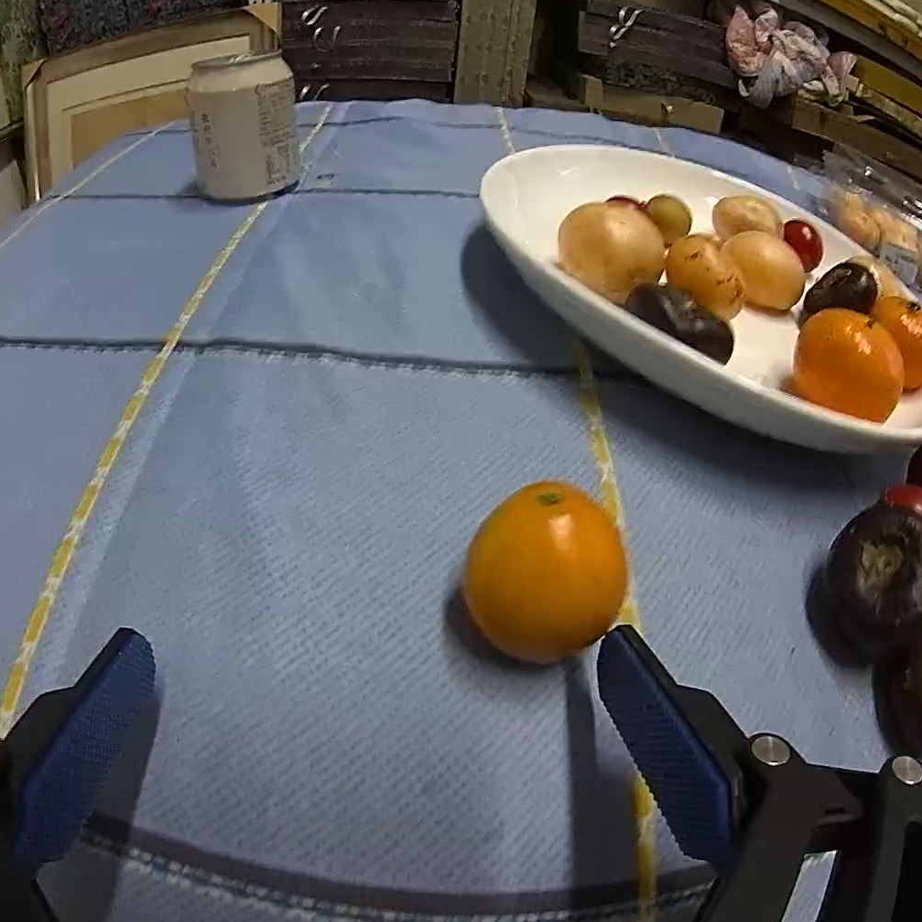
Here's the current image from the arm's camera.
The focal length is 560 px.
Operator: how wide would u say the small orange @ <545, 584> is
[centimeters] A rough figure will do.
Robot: Roughly 4 centimeters.
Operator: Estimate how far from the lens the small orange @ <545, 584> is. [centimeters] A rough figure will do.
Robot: Close to 11 centimeters.
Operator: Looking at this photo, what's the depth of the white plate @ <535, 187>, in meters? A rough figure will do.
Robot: About 0.26 meters from the camera.
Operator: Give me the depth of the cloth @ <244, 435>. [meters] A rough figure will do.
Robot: 0.18 meters.
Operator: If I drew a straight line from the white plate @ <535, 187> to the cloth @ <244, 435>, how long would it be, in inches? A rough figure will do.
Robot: Best guess: 8 inches.
